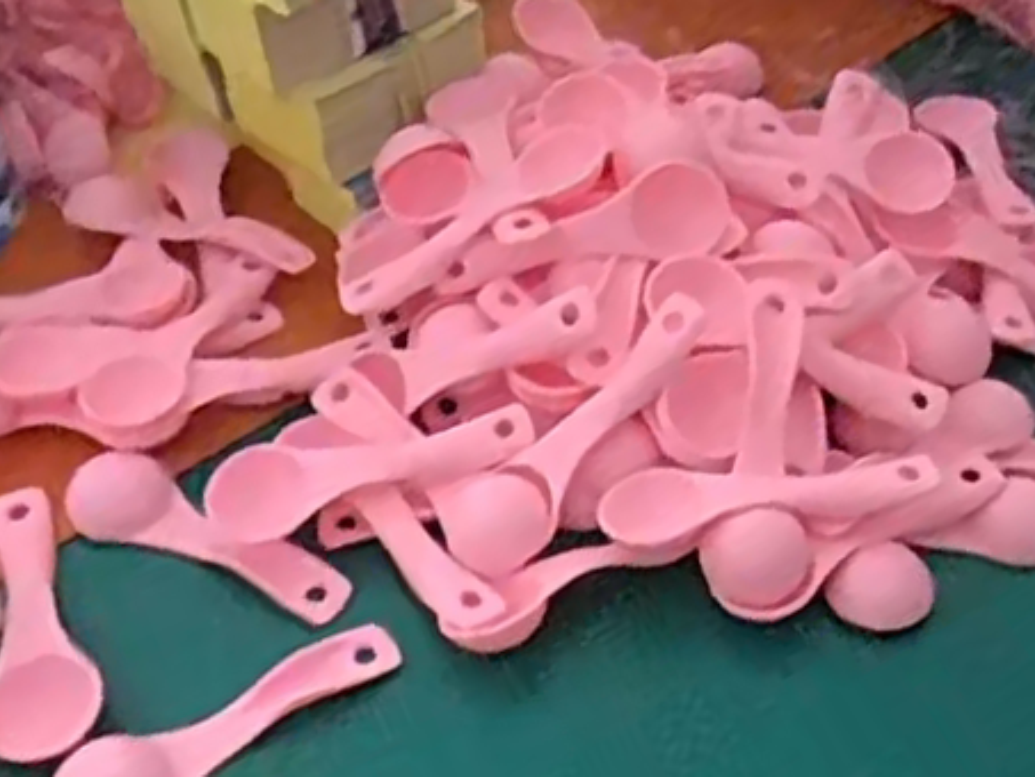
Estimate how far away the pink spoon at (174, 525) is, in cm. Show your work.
Opposite edges: (70, 479), (351, 588)
Physical size across the line of sight: about 10.7 cm
Apparent size = sqrt((351 - 70)^2 + (588 - 479)^2) = 301 px
Focal length: about 1350 px
Depth = focal length * physical size / apparent size = 1350 * 10.7 / 301 = 48.0 cm
